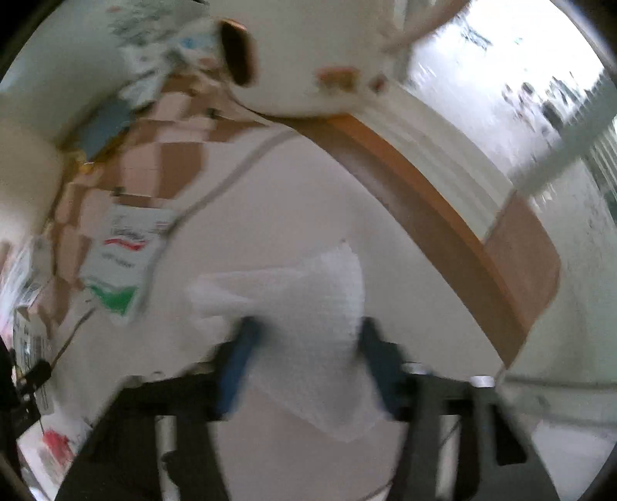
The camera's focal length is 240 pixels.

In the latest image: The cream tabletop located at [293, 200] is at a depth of 14 cm.
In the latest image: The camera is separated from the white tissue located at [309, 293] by 13 cm.
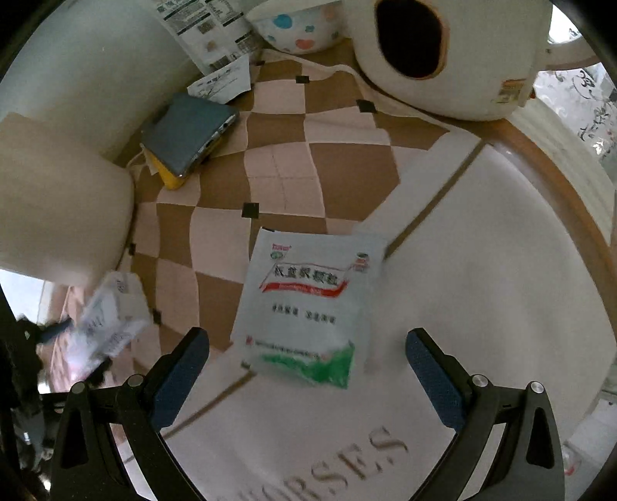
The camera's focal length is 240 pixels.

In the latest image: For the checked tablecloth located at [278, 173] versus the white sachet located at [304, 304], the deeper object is the checked tablecloth.
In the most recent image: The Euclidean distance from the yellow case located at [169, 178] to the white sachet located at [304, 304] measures 16 cm.
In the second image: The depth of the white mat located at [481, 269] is 10 cm.
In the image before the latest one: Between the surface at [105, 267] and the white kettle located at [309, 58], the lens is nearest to the white kettle located at [309, 58].
